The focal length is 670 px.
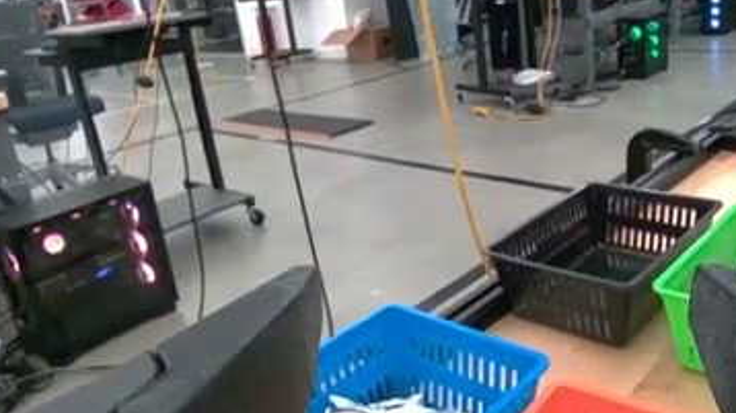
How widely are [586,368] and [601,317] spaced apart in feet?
0.11

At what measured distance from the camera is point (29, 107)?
276.4 centimetres

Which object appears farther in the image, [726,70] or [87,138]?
[726,70]

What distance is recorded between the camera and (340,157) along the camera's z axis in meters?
3.43

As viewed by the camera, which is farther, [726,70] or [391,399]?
[726,70]

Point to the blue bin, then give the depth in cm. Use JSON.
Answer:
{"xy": [418, 397], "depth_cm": 35.5}

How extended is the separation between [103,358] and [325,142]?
6.277 feet

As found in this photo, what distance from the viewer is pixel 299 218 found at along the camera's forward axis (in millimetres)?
2740

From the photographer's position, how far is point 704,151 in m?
0.67

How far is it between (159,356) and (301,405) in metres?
0.03

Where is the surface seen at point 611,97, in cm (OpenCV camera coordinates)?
(137.8, -61.5, 360.9)

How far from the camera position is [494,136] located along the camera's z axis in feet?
10.82

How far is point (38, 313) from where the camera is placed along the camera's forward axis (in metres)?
2.02

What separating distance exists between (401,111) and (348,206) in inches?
53.83

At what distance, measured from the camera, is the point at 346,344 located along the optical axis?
0.36m

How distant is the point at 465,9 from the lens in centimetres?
420.5

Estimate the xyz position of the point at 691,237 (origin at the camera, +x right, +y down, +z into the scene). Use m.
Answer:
(0.222, 0.021, 0.436)

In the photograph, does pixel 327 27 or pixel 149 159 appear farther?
pixel 327 27
